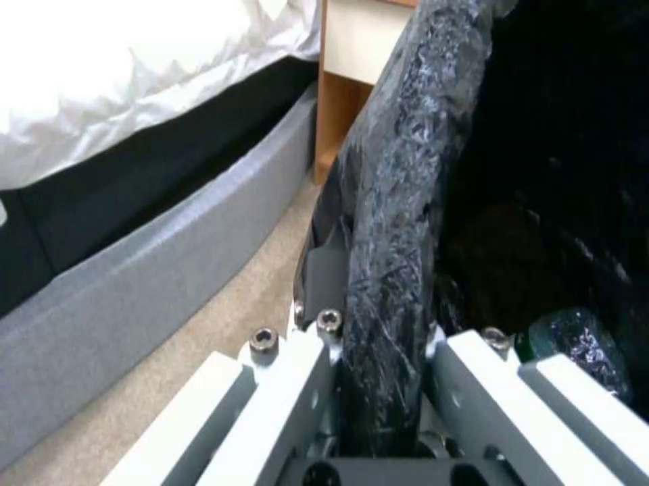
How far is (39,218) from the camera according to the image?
43.0cm

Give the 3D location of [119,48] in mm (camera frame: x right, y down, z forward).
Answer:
(-257, -182, 411)

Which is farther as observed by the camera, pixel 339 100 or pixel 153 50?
pixel 339 100

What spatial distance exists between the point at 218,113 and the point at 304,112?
1.061 ft

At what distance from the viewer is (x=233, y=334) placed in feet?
2.165

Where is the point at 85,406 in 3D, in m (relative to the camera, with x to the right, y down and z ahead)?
(-0.396, 0.208, 0.540)

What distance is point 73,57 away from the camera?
0.369m

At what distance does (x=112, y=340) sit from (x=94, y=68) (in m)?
0.326

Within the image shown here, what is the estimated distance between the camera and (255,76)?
0.728m

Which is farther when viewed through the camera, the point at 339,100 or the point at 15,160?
the point at 339,100

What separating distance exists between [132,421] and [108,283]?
0.179m

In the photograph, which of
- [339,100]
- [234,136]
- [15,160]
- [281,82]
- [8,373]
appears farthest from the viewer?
[339,100]

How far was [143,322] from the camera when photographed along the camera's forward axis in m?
0.577

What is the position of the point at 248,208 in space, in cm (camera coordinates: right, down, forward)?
(-16.7, -5.5, 73.4)

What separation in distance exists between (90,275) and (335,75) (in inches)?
27.82

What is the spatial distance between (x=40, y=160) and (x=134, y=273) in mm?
197

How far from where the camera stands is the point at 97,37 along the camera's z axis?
38.8 cm

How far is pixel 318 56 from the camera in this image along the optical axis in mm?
916

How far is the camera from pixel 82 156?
1.390 ft

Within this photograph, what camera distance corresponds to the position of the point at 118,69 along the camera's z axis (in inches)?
16.26

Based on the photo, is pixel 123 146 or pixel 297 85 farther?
pixel 297 85

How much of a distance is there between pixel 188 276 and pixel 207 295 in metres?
0.073

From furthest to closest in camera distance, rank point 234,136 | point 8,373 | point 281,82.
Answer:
point 281,82
point 234,136
point 8,373
